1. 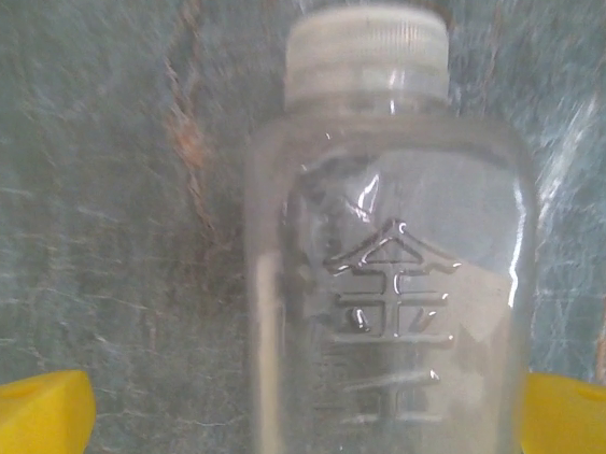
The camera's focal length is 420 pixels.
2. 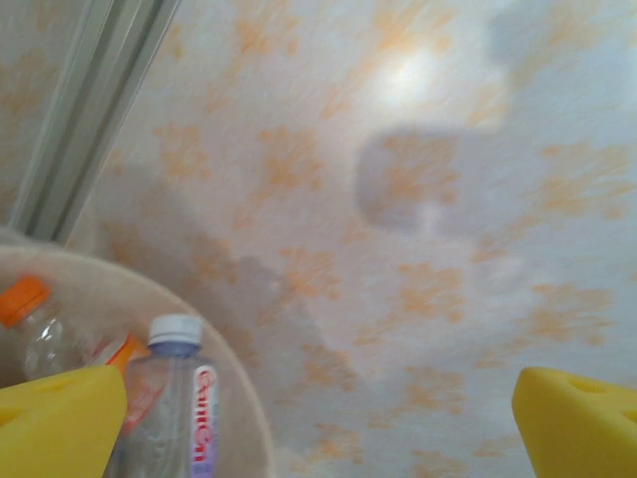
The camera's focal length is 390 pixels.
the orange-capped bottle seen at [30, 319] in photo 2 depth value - 24.0 centimeters
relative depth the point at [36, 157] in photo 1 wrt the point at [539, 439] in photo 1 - 6.4 centimeters
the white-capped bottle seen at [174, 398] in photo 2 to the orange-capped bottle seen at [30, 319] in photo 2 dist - 10.3 centimeters
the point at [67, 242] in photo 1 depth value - 15.2 centimeters
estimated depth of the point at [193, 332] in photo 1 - 15.8 centimeters
